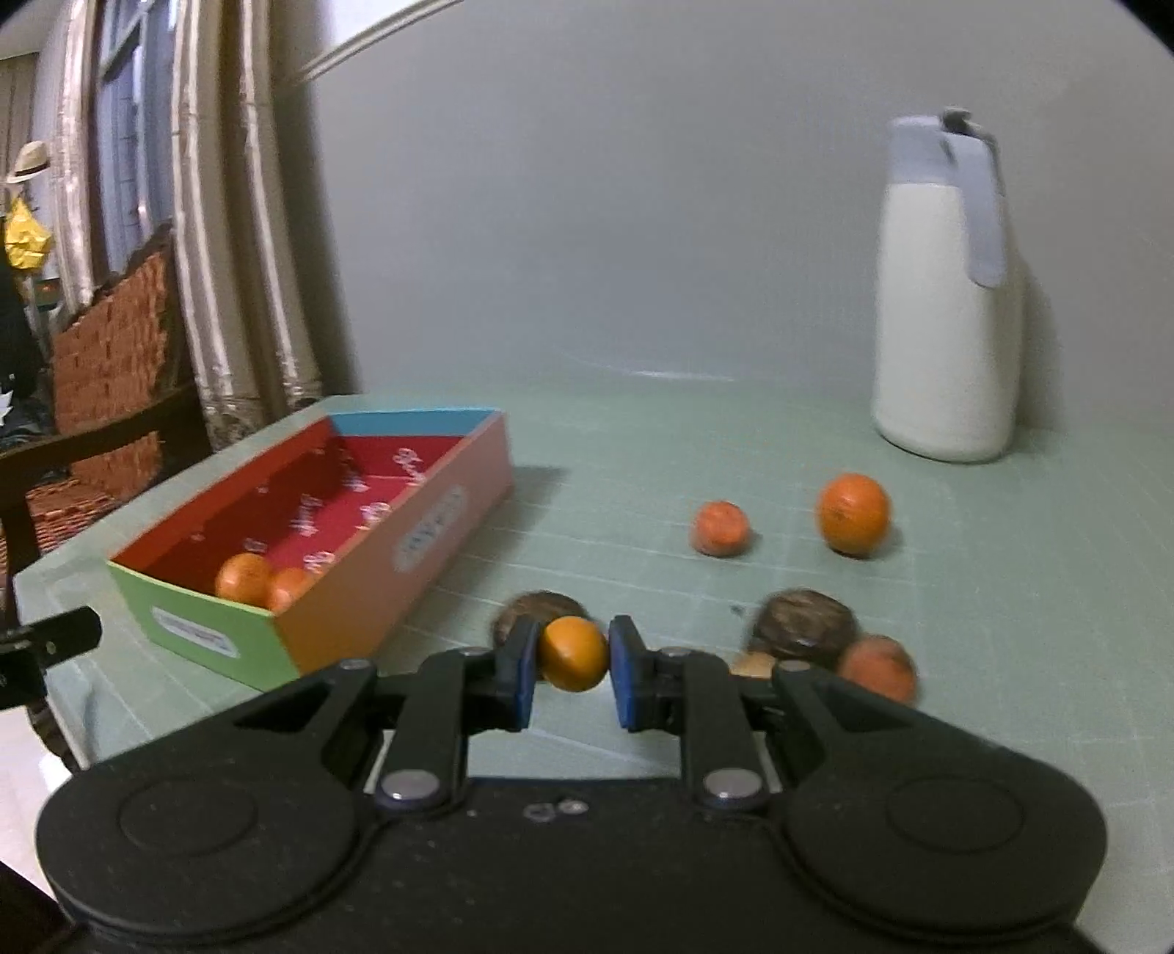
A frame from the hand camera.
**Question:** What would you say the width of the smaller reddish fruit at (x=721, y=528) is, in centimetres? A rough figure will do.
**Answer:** Somewhere near 3 centimetres.

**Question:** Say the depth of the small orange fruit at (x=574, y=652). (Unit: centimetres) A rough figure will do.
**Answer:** It's 12 centimetres away.

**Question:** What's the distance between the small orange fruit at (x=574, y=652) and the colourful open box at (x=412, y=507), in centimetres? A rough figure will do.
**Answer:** 18 centimetres

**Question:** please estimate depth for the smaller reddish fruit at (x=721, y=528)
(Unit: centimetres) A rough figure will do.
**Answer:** Maybe 29 centimetres.

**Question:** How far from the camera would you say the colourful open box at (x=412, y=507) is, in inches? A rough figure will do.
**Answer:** Depth: 11 inches.

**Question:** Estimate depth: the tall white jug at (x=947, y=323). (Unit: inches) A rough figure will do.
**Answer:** Depth: 12 inches.

